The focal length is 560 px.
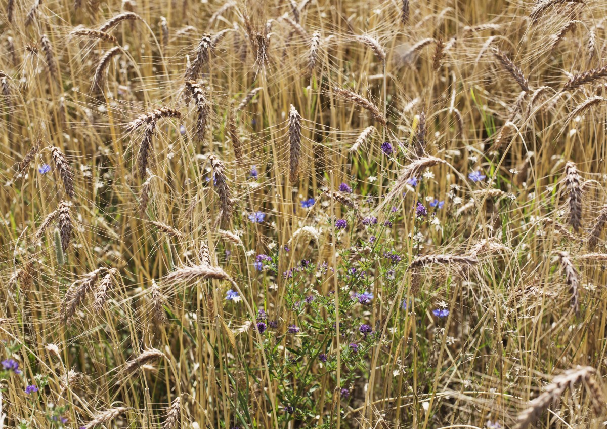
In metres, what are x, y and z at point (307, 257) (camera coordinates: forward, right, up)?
(2.85, 0.02, -0.22)

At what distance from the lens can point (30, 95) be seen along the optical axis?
3.15 meters

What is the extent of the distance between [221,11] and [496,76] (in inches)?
64.6

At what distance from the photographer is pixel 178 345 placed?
288 cm

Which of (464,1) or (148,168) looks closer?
(148,168)

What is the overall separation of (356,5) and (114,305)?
9.96 ft

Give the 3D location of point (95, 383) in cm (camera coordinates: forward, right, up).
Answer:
(251, -93, -75)

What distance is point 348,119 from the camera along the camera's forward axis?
127 inches

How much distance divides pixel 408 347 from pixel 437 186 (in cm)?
96

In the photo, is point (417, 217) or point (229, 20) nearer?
point (417, 217)

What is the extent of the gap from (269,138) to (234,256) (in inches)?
42.2

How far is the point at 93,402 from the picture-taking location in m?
2.41

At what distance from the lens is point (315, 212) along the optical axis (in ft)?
8.69

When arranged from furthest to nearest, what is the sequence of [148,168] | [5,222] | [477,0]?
[477,0] → [5,222] → [148,168]

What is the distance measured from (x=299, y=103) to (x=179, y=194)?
1.22 m

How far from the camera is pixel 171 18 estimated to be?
412 centimetres

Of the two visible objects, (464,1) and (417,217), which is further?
(464,1)

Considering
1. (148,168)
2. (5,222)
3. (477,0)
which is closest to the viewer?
(148,168)

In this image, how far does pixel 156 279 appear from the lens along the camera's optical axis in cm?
245

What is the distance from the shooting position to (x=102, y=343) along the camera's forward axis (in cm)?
260

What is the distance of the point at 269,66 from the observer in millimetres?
2213

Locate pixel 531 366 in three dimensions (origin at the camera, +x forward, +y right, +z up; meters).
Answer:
(1.87, 0.76, -0.50)

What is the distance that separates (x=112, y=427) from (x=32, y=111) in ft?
6.31
